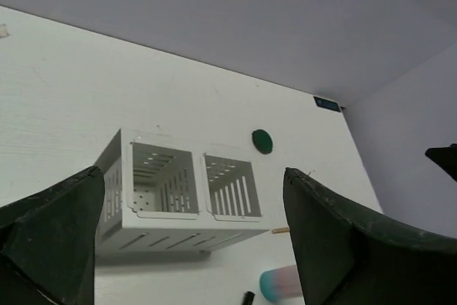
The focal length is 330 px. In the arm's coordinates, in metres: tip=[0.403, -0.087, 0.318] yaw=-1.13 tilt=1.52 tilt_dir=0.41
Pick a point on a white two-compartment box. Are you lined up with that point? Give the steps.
White two-compartment box: pixel (181, 195)
Spot straight below the gripper: (46, 289)
Error right in the image: about 0.105 m
Error up in the image: about 0.102 m
Image right, in the arm's axes = (cos(yaw), sin(yaw)) = (cos(-1.13), sin(-1.13)) = (0.427, -0.904)
Image up, in the arm's axes = (-sin(yaw), cos(yaw)) = (0.904, 0.427)
Move = error right * image right + error up * image up = 0.105 * (0.427, -0.904) + 0.102 * (0.904, 0.427) = (0.137, -0.051) m
New position = tip + move = (0.403, -0.087) + (0.137, -0.051) = (0.540, -0.138) m
Length of the move = sqrt(0.137^2 + (-0.051)^2) = 0.146 m
Lined up (within 0.02 m)? 0.146 >= 0.02, so no
